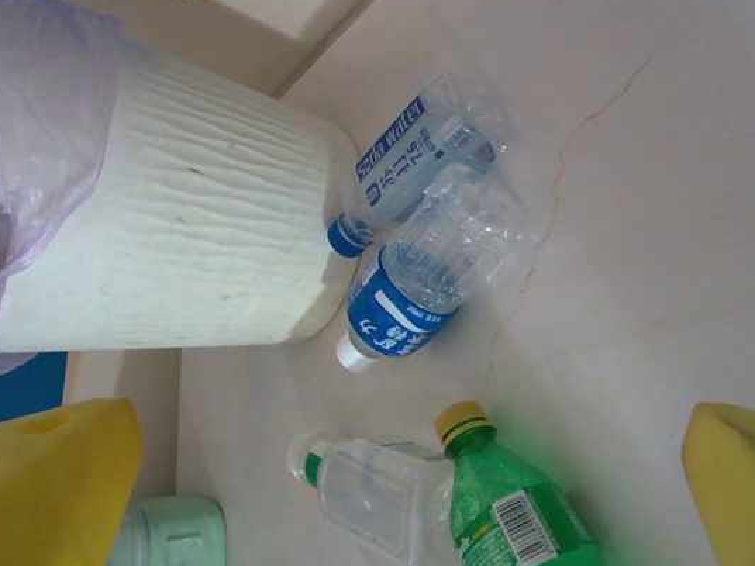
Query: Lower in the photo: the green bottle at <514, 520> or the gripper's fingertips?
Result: the green bottle at <514, 520>
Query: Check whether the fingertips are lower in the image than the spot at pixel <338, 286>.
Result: yes
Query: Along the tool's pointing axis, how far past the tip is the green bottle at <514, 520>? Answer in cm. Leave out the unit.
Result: 9.6
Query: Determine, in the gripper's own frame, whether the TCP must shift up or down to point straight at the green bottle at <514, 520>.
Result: down
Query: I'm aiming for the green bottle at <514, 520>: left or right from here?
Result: right
